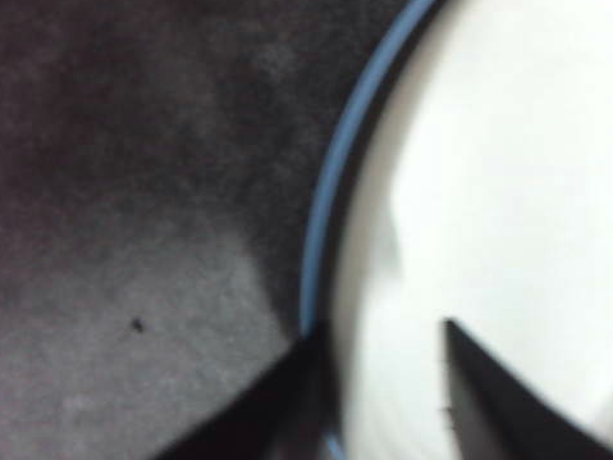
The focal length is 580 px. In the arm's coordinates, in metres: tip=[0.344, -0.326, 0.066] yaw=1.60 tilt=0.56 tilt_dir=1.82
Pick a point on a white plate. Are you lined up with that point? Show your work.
White plate: at (573, 171)
Spot straight below the gripper: (334, 290)
Gap right in the image ≈ 0.082 m
Gap up in the image ≈ 0.023 m
Image right, in the arm's axes = (cos(yaw), sin(yaw)) = (cos(1.60), sin(1.60)) = (-0.029, 1.000)
Image up, in the arm's axes = (-sin(yaw), cos(yaw)) = (-1.000, -0.029)
Move = gap right × image right + gap up × image up = 0.082 × (-0.029, 1.000) + 0.023 × (-1.000, -0.029) = (-0.025, 0.081) m
Target = tip + move = (0.344, -0.326) + (-0.025, 0.081) = (0.319, -0.245) m
Distance to move = √((-0.025)² + 0.081²) = 0.085 m
Lined up (within 0.02 m)? 0.085 ≥ 0.02, so no
